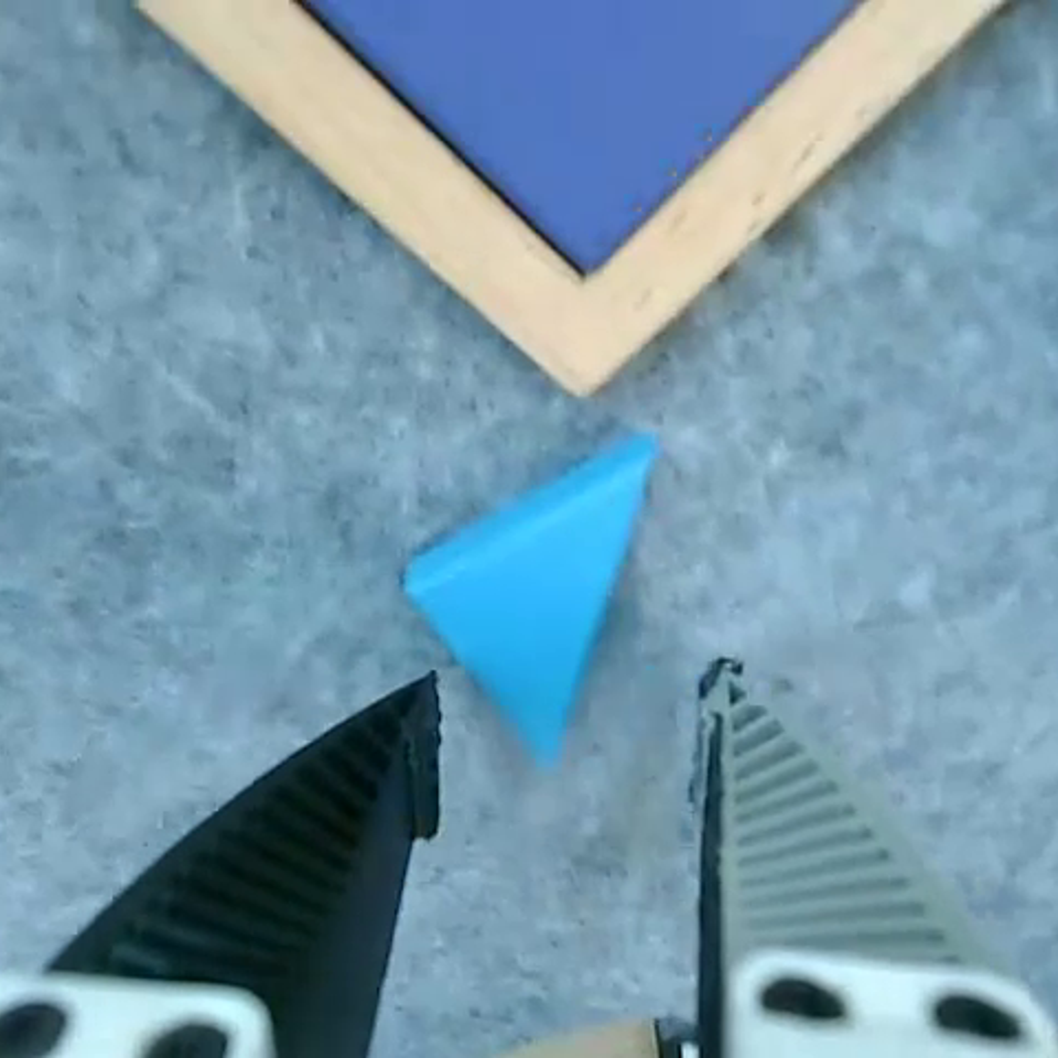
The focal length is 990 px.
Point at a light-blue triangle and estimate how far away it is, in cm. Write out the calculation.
Location: (512, 589)
Endpoints: (436, 545), (607, 603)
Size in pixels = sqrt((607 - 436)^2 + (603 - 545)^2) = 181 px
Actual size: about 2.2 cm
Depth = focal length * actual size / size in pixels = 990 * 2.2 / 181 = 12.0 cm
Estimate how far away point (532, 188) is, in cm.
9.8
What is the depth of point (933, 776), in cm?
14.8
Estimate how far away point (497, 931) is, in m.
0.16
